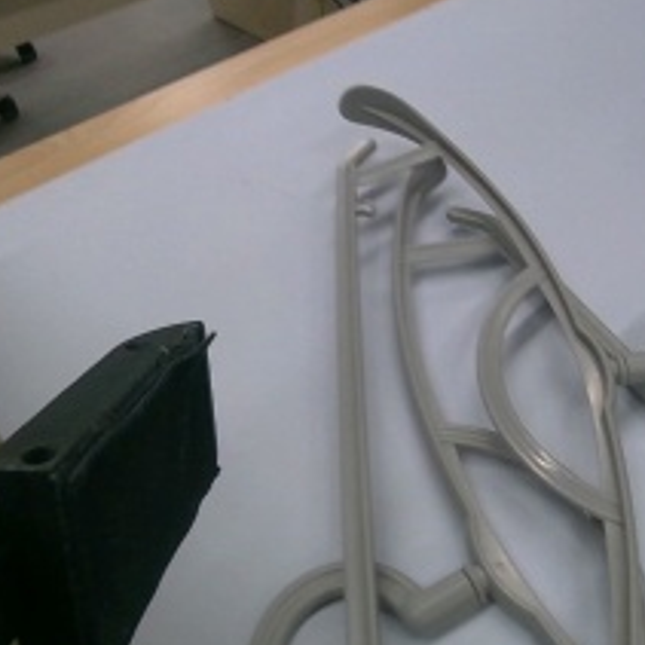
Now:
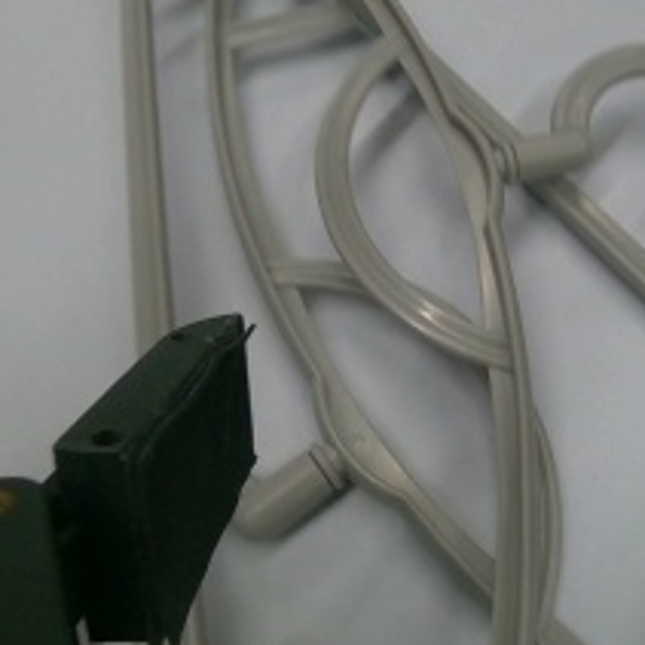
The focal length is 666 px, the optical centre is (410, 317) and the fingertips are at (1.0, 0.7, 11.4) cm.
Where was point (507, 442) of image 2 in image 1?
[618, 580]
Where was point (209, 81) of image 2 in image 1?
[392, 283]
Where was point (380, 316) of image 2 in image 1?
[518, 474]
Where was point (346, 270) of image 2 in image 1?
[492, 430]
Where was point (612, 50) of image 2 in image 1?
out of view
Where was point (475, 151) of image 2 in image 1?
[594, 356]
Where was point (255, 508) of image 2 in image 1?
[419, 608]
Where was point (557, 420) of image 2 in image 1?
out of view
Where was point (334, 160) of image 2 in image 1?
[490, 345]
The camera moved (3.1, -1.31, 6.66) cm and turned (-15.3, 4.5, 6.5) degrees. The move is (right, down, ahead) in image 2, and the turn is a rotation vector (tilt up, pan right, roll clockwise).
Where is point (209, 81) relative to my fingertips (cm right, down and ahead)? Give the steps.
Same point in image 1: (392, 283)
Lens distortion: small
Without the rotation = (392, 283) rotated by (15.3, -4.5, -6.5) degrees = (322, 103)
Disparity in x = 322 - 209 = 113 px
Pixels from centre = 322 - 410 = -88 px
Depth = (focal length * move right - pixels from centre * move ahead) / disparity = (666 * 3.1 - (-88) * 6.66) / 113 = (2064.6 - (-586.08)) / 113 = 2650.68 / 113 = 23.5 cm
Right of the camera = (x - centre x) * depth / focal length = (209 - 410) * 23.5 / 666 = -7.1 cm
Down from the camera = (y - centre y) * depth / focal length = (81 - 317) * 23.5 / 666 = -8.3 cm
From the fingertips = (right, down, depth) - fingertips = (-7.1, -8.3, 23.5) - (1.0, 0.7, 11.4) = (-8.1, -9.0, 12.1) cm
Between the fingers? no
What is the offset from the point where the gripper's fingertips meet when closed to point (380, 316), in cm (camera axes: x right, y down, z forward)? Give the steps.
Same point in image 1: (518, 474)
Lens distortion: small
Without the rotation = (518, 474) rotated by (15.3, -4.5, -6.5) degrees = (469, 283)
Disparity in x = 469 - 380 = 89 px
Pixels from centre = 469 - 410 = 59 px
Depth = (focal length * move right - pixels from centre * move ahead) / disparity = (666 * 3.1 - 59 * 6.66) / 89 = (2064.6 - 392.94) / 89 = 1671.66 / 89 = 18.8 cm
Right of the camera = (x - centre x) * depth / focal length = (380 - 410) * 18.8 / 666 = -0.8 cm
Down from the camera = (y - centre y) * depth / focal length = (316 - 317) * 18.8 / 666 = 0.0 cm
From the fingertips = (right, down, depth) - fingertips = (-0.8, 0.0, 18.8) - (1.0, 0.7, 11.4) = (-1.8, -0.7, 7.4) cm
Between the fingers? no
